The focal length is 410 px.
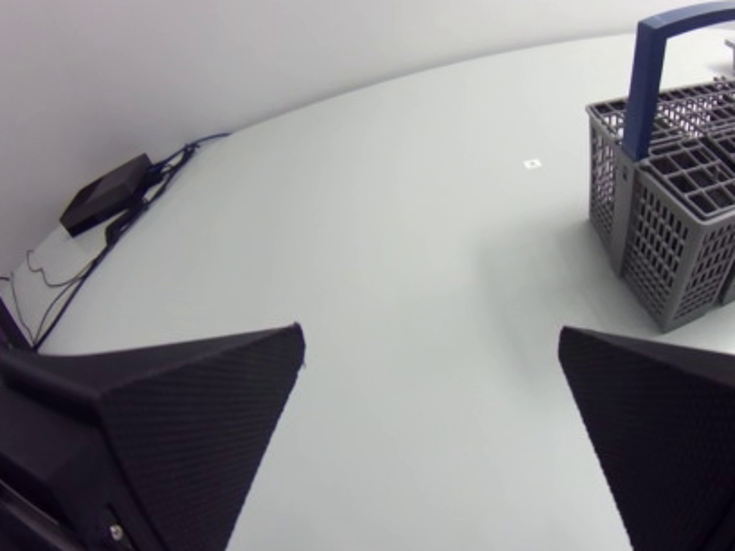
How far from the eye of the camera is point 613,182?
257mm

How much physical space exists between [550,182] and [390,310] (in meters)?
0.215

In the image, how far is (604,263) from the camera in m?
0.303

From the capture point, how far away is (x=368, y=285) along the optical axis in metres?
0.380

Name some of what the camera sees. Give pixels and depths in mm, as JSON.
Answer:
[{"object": "basket", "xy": [719, 193], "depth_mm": 167}]

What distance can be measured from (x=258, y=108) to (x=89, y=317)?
49.9 cm

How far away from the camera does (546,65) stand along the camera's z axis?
22.34 inches

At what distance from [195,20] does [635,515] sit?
827mm

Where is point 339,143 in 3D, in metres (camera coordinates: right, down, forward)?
(-0.045, -0.195, 0.584)

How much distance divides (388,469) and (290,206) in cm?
35.0

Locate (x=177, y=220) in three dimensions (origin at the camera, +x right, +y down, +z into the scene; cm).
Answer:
(-30.7, -8.0, 60.2)

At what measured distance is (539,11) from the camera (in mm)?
595

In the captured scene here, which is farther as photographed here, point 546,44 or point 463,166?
point 546,44

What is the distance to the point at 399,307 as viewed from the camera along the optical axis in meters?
0.351

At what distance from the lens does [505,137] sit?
46.5 cm

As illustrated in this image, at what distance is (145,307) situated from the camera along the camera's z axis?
1.579 feet

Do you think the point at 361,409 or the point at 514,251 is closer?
the point at 361,409

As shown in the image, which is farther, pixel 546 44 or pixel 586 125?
pixel 546 44
